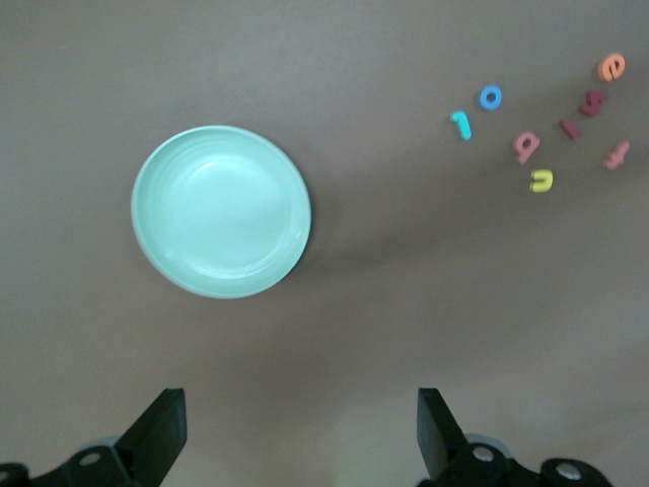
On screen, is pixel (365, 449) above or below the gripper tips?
Below.
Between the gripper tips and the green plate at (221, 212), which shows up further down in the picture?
The gripper tips.
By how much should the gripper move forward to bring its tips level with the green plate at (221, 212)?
30.2 centimeters.
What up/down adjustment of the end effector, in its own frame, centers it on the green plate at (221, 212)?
Up: 7.7 centimeters.
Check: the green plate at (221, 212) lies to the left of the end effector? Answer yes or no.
Yes.
